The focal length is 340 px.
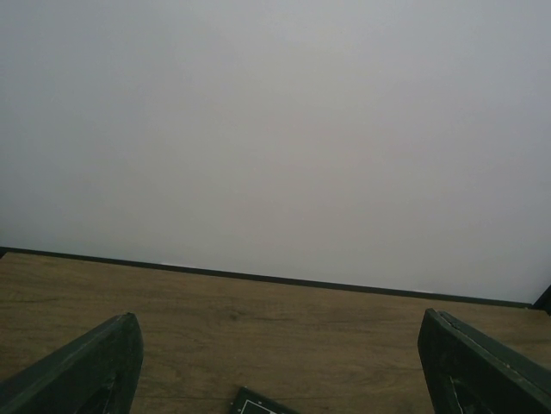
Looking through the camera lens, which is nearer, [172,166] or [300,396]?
[300,396]

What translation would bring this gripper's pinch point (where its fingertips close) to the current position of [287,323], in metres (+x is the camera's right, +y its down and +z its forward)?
(0.014, 0.154, 0.470)

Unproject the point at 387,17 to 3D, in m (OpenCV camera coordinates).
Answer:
(0.153, -0.269, 0.468)

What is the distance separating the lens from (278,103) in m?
0.509

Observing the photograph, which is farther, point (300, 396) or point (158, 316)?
point (158, 316)

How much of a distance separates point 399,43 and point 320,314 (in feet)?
1.490

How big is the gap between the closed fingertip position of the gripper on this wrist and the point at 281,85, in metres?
0.457

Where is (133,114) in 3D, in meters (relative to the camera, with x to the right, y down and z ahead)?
(-0.213, -0.140, 0.491)

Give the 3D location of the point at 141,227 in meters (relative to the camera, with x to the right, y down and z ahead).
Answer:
(-0.240, 0.030, 0.588)

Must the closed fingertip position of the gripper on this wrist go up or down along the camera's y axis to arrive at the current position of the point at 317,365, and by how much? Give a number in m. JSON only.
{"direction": "down", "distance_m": 0.200}

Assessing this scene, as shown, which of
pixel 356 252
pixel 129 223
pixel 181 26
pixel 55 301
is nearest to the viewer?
pixel 181 26

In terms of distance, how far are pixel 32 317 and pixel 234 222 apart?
1.064 ft

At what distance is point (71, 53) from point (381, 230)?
577 mm

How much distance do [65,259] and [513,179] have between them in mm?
821

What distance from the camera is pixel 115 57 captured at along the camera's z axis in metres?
0.452

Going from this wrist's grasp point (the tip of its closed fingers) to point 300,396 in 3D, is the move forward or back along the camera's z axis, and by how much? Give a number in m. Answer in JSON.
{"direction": "forward", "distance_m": 0.364}

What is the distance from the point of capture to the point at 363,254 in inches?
26.83

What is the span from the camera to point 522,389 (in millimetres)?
56

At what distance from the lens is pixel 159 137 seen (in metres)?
0.513

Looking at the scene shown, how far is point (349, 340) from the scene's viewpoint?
22.26 inches

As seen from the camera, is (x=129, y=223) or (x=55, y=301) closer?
(x=55, y=301)

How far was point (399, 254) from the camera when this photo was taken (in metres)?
0.692

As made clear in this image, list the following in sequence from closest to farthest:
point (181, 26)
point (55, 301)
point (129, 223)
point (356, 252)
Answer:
1. point (181, 26)
2. point (55, 301)
3. point (129, 223)
4. point (356, 252)

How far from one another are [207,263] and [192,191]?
156 millimetres

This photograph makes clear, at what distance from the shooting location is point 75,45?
43.9 cm

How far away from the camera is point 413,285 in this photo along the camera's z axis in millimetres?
744

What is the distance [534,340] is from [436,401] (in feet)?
2.598
